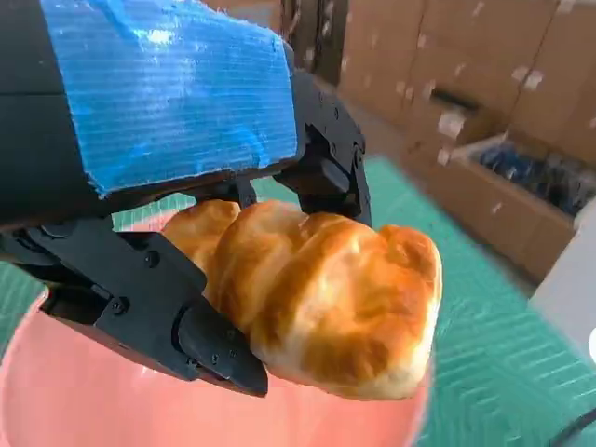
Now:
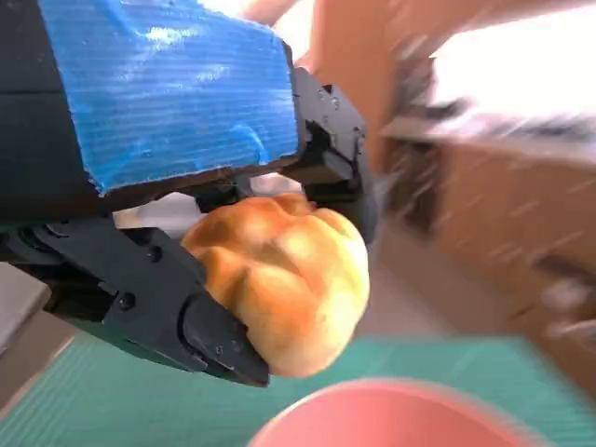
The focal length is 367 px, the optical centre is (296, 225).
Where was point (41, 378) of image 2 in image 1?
out of view
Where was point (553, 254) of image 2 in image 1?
[444, 86]
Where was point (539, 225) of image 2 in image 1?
[433, 57]
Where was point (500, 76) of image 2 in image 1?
out of view
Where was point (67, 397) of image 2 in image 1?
out of view
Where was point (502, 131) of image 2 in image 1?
out of view
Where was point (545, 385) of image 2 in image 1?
[409, 193]
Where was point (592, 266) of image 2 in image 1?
[475, 93]
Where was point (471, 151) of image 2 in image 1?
out of view
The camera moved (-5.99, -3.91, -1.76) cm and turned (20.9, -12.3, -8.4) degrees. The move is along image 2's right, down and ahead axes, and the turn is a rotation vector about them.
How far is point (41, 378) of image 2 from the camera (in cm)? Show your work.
Same point in image 1: out of view, so can't triangulate
Estimated depth ≈ 39.1 cm
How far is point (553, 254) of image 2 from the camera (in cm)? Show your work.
Same point in image 1: (444, 86)
Lens distortion: small
With the camera's turn undone = (444, 86) rotated by (-20.9, 12.3, 8.4) degrees = (544, 248)
Disparity in x = 544 − 553 = -9 px, too small to triangulate
Estimated depth ≈ 167.5 cm
